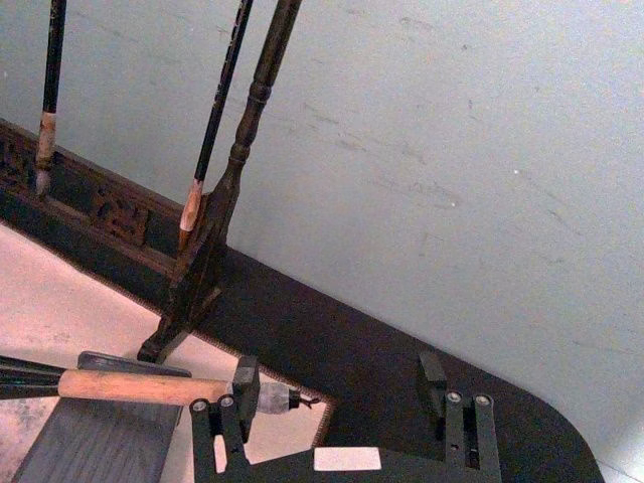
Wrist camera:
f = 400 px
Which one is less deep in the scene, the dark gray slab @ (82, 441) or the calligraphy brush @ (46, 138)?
The dark gray slab
